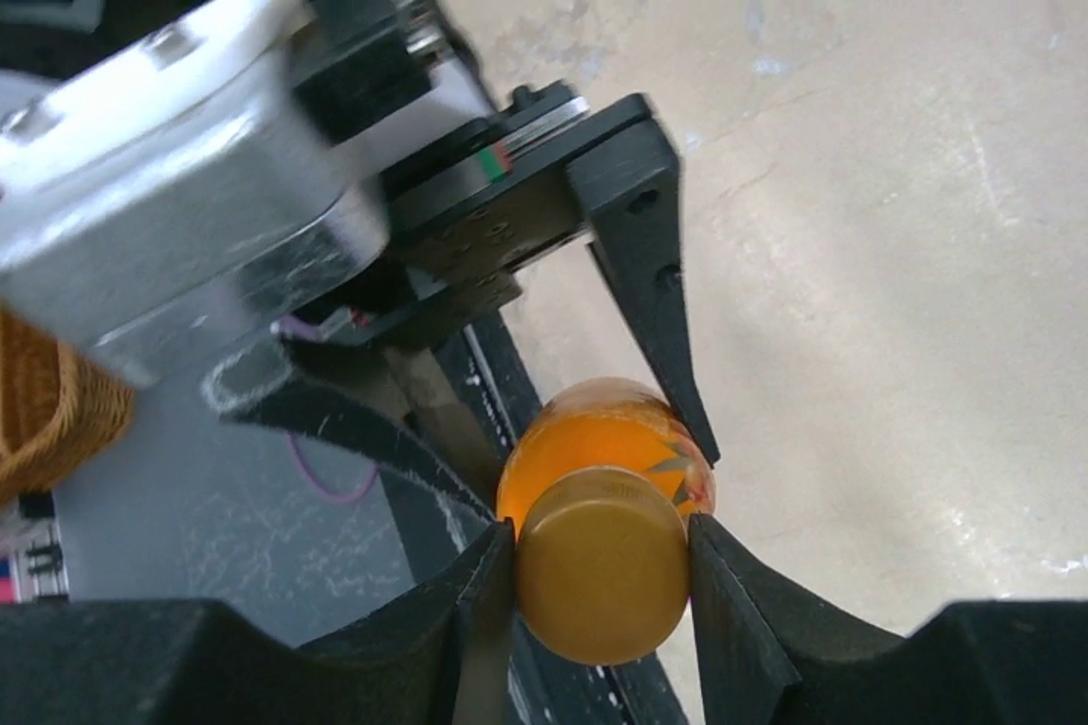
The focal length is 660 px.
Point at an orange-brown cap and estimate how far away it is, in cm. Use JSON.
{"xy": [603, 558], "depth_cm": 12.7}
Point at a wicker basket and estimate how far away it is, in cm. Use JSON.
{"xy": [38, 399], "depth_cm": 65.1}
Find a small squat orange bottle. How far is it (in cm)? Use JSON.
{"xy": [608, 475], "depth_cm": 13.8}
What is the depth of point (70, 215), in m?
0.072
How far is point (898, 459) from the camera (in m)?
0.367
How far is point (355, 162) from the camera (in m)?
0.086
